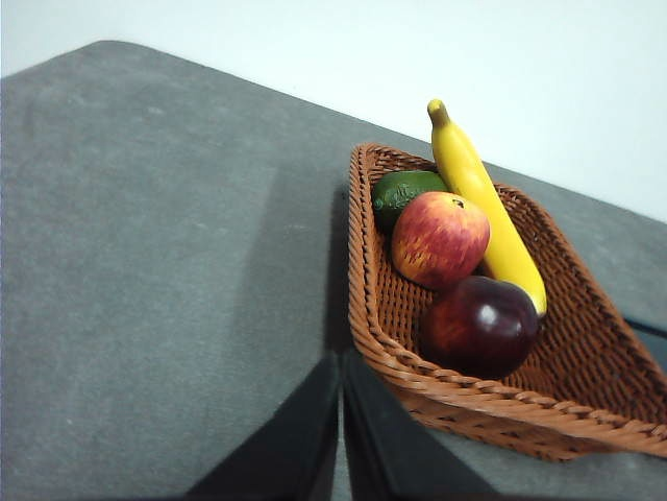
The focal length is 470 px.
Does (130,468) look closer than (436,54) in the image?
Yes

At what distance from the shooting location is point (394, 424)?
85 millimetres

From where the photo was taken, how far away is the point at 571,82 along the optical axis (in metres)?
0.670

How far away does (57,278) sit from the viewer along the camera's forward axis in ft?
0.874

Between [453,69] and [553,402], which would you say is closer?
[553,402]

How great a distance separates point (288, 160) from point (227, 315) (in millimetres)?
254

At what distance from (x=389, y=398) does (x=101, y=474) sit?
0.511 ft

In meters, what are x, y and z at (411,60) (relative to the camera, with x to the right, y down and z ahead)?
(0.096, -0.264, 0.656)

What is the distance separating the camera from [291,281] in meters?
0.334

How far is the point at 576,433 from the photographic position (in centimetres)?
22.3

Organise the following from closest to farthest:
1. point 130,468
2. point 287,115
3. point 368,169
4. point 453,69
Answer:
1. point 130,468
2. point 368,169
3. point 287,115
4. point 453,69

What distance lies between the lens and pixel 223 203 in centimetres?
38.9

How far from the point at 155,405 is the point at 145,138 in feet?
0.945

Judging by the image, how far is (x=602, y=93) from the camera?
678mm

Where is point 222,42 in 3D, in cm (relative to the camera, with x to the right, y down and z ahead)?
(-16.1, -28.3, 64.5)

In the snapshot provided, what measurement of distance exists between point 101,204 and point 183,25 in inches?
15.90

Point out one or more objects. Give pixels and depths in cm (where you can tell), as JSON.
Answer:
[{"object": "red-orange apple", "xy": [439, 239], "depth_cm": 33.3}, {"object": "wicker basket", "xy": [584, 344], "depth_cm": 32.5}, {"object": "banana", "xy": [483, 199]}, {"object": "green fruit", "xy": [401, 193], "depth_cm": 39.1}]

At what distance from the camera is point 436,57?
65.3 cm
